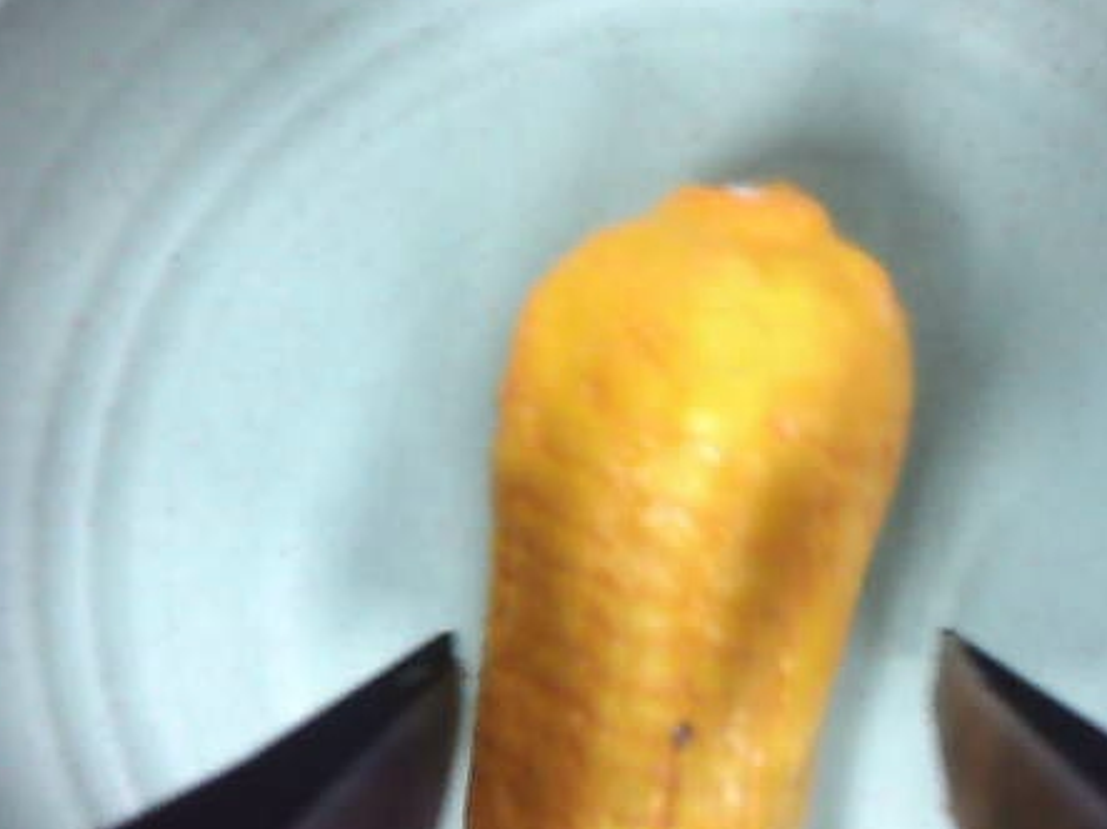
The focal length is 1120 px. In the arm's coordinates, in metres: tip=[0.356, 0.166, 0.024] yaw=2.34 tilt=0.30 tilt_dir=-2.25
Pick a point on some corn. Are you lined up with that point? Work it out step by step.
Corn: at (695, 625)
Spot straight below the gripper: (698, 660)
Error right in the image ≈ 0.000 m
Error up in the image ≈ 0.011 m
Image right, in the arm's axes = (cos(yaw), sin(yaw)) = (cos(2.34), sin(2.34)) = (-0.696, 0.718)
Image up, in the arm's axes = (-sin(yaw), cos(yaw)) = (-0.718, -0.696)
Move = error right × image right + error up × image up = 0.000 × (-0.696, 0.718) + 0.011 × (-0.718, -0.696) = (-0.008, -0.008) m
Goal = tip + move = (0.356, 0.166) + (-0.008, -0.008) = (0.348, 0.158) m
Distance to move = √((-0.008)² + (-0.008)²) = 0.011 m
Lined up (within 0.02 m)? 0.011 < 0.02, so yes
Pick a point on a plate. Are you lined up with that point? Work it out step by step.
Plate: at (131, 348)
Spot straight below the gripper: (698, 660)
Error right in the image ≈ -0.069 m
Error up in the image ≈ 0.036 m
Image right, in the arm's axes = (cos(yaw), sin(yaw)) = (cos(2.34), sin(2.34)) = (-0.696, 0.718)
Image up, in the arm's axes = (-sin(yaw), cos(yaw)) = (-0.718, -0.696)
Move = error right × image right + error up × image up = -0.069 × (-0.696, 0.718) + 0.036 × (-0.718, -0.696) = (0.022, -0.075) m
Goal = tip + move = (0.356, 0.166) + (0.022, -0.075) = (0.378, 0.091) m
Distance to move = √(0.022² + (-0.075)²) = 0.078 m
Lined up (within 0.02 m)? 0.078 ≥ 0.02, so no
